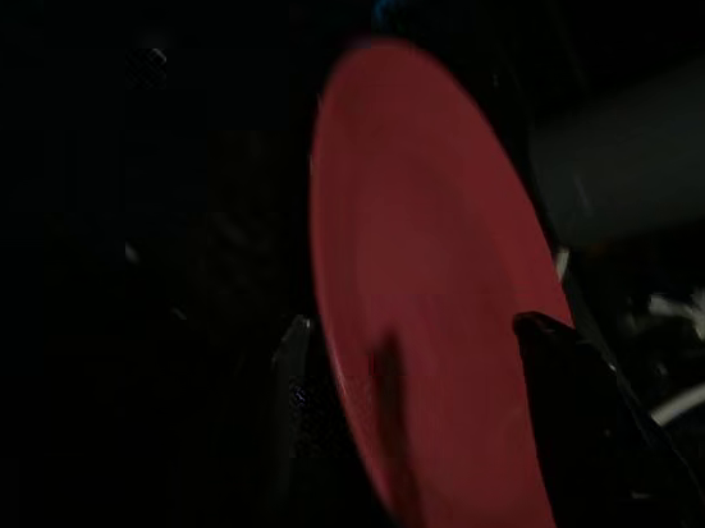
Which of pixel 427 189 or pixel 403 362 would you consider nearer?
pixel 403 362

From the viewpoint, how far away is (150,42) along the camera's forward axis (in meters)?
0.139

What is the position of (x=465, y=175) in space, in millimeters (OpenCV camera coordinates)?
(52, -41, 241)

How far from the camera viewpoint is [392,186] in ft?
0.639

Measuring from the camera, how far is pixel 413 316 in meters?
0.180

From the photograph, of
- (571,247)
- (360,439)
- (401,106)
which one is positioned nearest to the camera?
(360,439)

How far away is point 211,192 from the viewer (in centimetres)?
13.9

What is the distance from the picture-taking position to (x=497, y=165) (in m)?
0.251

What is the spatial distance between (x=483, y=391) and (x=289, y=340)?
125 mm

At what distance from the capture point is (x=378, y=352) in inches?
5.89

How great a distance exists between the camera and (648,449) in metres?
0.068

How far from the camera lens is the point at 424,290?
0.193m

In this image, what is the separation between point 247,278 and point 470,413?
0.097m

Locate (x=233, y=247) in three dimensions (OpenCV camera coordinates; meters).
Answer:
(-0.031, -0.004, 0.138)

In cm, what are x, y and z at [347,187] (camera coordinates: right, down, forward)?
(-0.1, -2.2, 15.1)

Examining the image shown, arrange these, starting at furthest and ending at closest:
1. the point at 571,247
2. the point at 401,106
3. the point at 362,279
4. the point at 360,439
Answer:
1. the point at 571,247
2. the point at 401,106
3. the point at 362,279
4. the point at 360,439

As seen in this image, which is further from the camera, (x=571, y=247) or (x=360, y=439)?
(x=571, y=247)

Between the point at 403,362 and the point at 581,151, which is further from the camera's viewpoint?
the point at 581,151

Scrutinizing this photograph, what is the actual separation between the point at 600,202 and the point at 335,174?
0.308m

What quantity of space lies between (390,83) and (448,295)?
0.083 meters

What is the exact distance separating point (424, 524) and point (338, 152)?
0.313 feet

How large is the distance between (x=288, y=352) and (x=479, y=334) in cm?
14.0

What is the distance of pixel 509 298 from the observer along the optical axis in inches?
10.03
